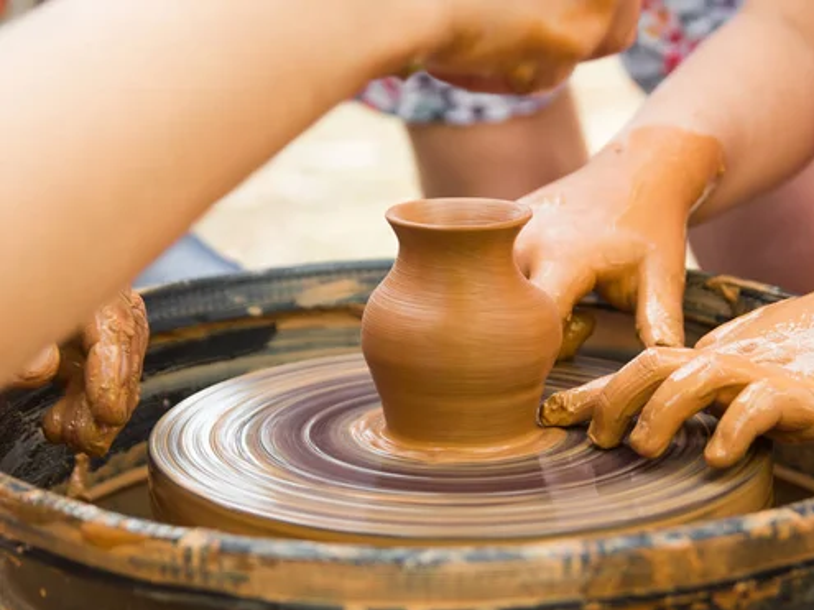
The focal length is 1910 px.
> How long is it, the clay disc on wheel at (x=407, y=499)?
28.8 centimetres
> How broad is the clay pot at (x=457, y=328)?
9.4 centimetres
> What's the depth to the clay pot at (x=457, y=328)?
90.3 centimetres
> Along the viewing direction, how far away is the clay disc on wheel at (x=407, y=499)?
86.6 centimetres
